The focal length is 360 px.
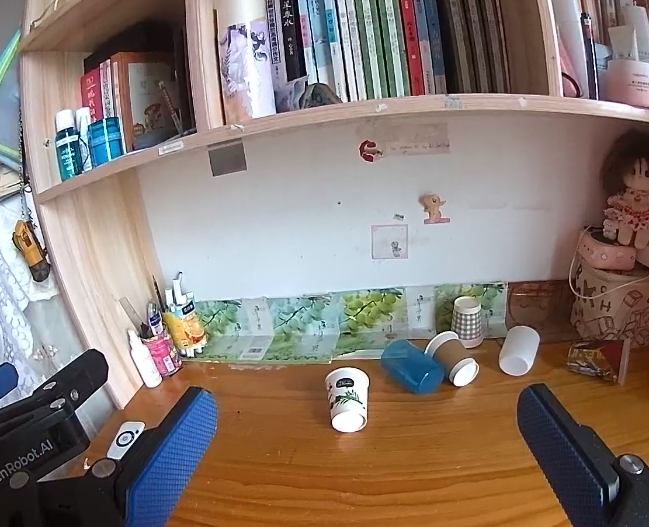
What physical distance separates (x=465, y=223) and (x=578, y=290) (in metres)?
0.28

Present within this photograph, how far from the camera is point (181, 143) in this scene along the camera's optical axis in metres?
0.39

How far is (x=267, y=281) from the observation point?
782mm

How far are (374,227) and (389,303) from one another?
16.6 centimetres

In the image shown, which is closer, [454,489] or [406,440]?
[454,489]

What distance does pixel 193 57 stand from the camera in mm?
353

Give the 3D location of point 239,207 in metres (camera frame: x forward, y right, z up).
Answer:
(0.733, -0.177, 0.117)

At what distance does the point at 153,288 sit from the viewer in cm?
79.7

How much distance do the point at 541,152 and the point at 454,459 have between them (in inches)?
21.90

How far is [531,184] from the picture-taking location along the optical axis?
0.59 m

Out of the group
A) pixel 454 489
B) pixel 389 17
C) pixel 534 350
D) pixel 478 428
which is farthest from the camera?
pixel 534 350

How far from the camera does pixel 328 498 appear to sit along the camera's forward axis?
403 mm

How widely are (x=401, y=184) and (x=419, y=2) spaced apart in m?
0.34

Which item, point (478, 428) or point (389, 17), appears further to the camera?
point (478, 428)

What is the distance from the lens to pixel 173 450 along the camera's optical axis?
0.08m

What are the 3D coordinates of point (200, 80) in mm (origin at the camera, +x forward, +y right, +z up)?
(363, -148, 211)

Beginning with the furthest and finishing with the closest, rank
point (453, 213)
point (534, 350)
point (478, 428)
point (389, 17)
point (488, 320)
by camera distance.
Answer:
point (488, 320) → point (453, 213) → point (534, 350) → point (478, 428) → point (389, 17)

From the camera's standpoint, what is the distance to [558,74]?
0.925ft

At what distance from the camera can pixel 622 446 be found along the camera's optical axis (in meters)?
0.34

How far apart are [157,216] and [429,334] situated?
67.0 centimetres

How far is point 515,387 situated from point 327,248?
0.44 m

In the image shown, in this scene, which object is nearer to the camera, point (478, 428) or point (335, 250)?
point (478, 428)

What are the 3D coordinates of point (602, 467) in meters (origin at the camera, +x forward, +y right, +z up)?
(0.054, 0.062, -0.047)
